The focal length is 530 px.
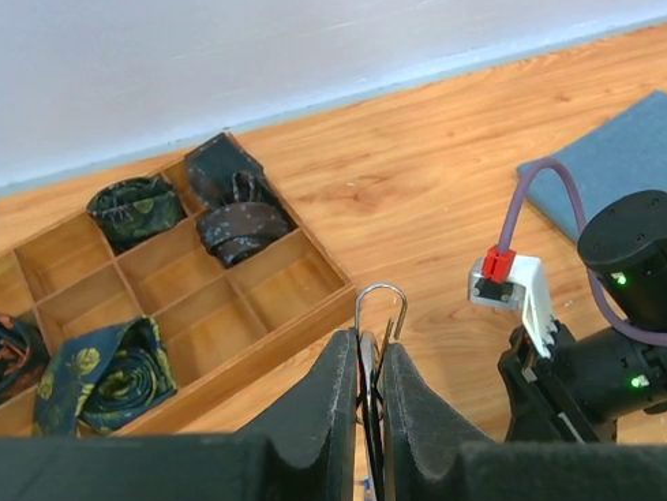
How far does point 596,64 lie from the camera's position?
67.4 cm

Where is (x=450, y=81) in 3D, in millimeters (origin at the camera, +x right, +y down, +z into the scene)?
(153, -219, 694)

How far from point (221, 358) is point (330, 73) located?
38.8cm

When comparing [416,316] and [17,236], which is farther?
[17,236]

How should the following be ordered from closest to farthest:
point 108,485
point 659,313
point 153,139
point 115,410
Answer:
point 108,485, point 659,313, point 115,410, point 153,139

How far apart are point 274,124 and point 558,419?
50.2 cm

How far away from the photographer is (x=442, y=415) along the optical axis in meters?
0.086

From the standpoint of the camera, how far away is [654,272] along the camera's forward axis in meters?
0.263

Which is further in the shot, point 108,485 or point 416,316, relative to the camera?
point 416,316

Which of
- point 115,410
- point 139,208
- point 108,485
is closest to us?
point 108,485

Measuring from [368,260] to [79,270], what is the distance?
0.313m

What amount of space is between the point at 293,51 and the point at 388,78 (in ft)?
0.426

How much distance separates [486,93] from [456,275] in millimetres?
274

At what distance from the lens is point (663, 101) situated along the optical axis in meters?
0.602

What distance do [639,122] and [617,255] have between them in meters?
0.406

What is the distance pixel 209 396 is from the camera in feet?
1.529

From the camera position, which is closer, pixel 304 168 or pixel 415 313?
pixel 415 313

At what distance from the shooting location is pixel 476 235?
1.801 ft

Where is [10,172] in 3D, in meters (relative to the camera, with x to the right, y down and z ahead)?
(-0.406, -0.097, 0.703)

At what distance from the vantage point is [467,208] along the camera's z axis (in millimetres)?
571

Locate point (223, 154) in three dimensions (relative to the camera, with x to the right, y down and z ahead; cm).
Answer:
(-11.1, -9.6, 55.7)

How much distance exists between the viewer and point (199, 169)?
0.542m

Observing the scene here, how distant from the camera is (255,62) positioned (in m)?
0.659
